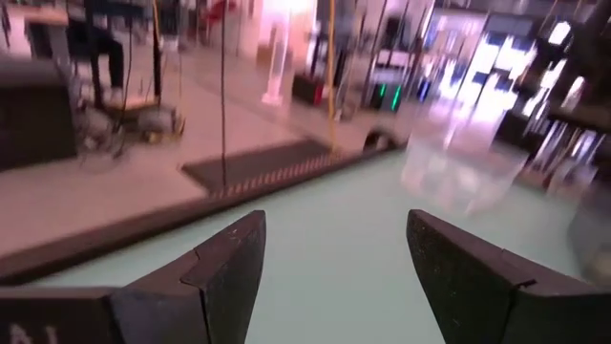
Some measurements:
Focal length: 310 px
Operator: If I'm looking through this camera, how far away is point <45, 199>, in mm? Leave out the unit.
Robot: 1586
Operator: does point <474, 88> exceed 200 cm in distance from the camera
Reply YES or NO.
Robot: YES
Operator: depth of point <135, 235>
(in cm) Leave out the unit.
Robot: 28.5
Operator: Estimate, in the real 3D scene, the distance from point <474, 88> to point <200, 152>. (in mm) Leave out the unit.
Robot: 3985
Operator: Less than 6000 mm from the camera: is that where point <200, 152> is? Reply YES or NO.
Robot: YES
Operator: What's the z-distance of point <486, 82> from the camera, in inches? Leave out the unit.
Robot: 171.0
